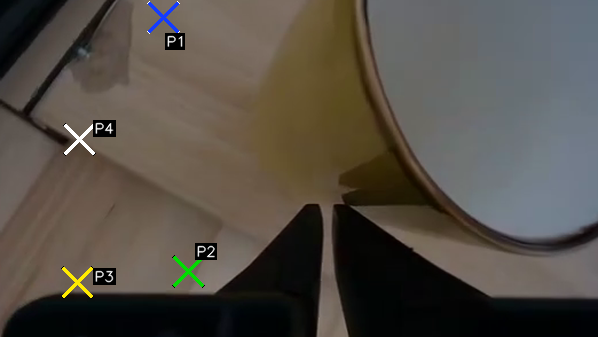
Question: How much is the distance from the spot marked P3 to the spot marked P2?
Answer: 5.3 centimetres.

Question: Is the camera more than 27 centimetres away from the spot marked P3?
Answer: No.

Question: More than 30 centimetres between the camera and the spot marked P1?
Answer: No.

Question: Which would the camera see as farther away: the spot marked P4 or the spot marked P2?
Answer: The spot marked P2.

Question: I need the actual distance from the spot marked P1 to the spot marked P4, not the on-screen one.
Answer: 6.5 centimetres.

